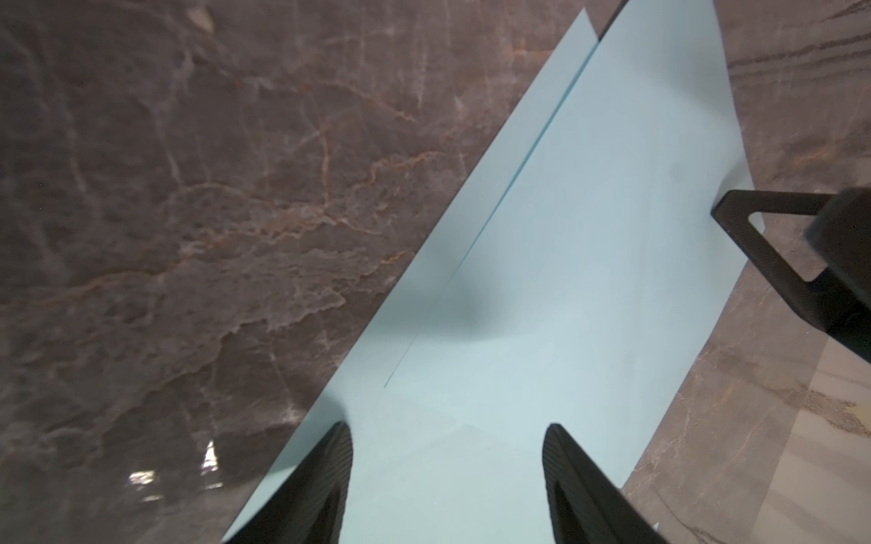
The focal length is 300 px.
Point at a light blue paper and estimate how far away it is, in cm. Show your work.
Location: (570, 323)
Opposite edges: (502, 439), (727, 73)
Span in the image = sqrt((727 - 502)**2 + (439 - 73)**2) = 430 px
True span ~ 18.5 cm
Distance from the camera = focal length * true span / span in the image = 300 * 18.5 / 430 = 12.9 cm
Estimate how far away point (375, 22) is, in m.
0.073
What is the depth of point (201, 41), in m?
0.060
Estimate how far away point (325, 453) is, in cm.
7.9
